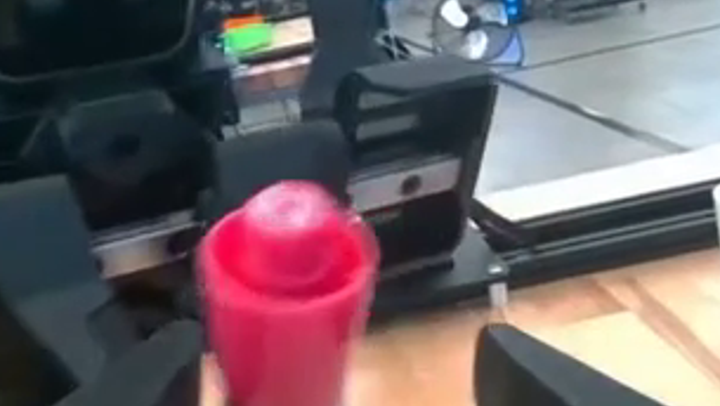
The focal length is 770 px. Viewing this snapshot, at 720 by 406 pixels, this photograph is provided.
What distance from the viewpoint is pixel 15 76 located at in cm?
14.6

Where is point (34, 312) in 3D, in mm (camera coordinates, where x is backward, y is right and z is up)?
(-122, -54, -18)

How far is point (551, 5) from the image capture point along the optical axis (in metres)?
4.735

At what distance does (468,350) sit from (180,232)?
342 millimetres

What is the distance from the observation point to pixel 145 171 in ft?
0.521

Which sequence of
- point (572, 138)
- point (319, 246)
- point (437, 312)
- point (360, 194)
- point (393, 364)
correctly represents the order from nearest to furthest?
point (319, 246)
point (360, 194)
point (393, 364)
point (437, 312)
point (572, 138)

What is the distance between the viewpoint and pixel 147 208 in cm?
16.3

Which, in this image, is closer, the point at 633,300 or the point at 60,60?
the point at 60,60

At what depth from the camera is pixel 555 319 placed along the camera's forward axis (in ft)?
1.634

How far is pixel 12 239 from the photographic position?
0.407 feet

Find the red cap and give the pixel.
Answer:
(284, 270)

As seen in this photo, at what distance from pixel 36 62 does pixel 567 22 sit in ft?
15.915

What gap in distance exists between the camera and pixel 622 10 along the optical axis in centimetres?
470.0

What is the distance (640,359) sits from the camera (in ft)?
1.451

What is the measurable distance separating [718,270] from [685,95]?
3.193m

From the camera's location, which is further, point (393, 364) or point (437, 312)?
point (437, 312)

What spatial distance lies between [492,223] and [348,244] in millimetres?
531

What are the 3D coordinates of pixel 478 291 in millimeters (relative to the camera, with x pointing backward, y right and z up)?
(-529, 77, -60)
